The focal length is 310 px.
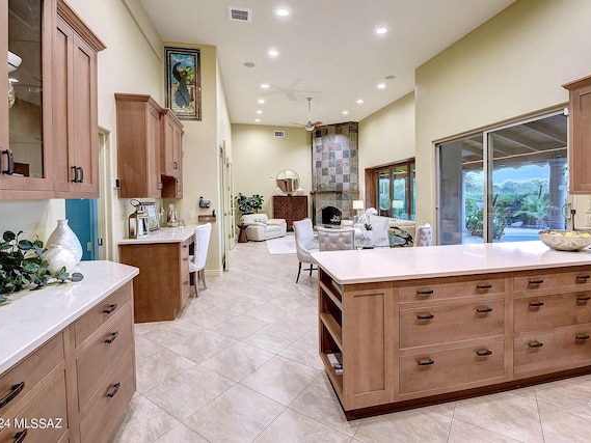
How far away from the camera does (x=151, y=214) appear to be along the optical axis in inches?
165

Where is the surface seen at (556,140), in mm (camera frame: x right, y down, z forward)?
(3028, -940, 3436)

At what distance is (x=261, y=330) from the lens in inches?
125

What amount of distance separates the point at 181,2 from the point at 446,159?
456cm

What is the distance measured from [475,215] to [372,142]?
16.8 feet

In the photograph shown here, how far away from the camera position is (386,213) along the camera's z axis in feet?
29.7

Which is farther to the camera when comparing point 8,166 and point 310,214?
point 310,214

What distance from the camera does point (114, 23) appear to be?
328 centimetres

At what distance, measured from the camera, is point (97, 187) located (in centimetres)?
216

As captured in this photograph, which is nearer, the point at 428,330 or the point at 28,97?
the point at 28,97

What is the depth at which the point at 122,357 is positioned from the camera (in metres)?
1.77

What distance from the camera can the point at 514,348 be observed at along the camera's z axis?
1.98 meters

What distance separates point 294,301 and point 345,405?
231 cm

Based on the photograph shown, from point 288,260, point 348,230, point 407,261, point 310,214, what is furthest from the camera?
point 310,214

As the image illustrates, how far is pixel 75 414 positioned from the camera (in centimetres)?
130

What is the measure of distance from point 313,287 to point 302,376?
2.34m

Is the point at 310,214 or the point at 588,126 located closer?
the point at 588,126

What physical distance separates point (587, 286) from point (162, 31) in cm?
579

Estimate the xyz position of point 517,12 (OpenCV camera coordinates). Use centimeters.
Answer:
(270, -253, 361)

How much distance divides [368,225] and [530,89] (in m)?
2.64

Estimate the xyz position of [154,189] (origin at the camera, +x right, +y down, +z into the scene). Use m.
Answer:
(-1.66, -0.38, 3.65)

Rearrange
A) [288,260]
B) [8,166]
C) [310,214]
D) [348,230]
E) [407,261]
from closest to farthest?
[8,166] < [407,261] < [348,230] < [288,260] < [310,214]

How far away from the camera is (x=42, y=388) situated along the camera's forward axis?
1.11m
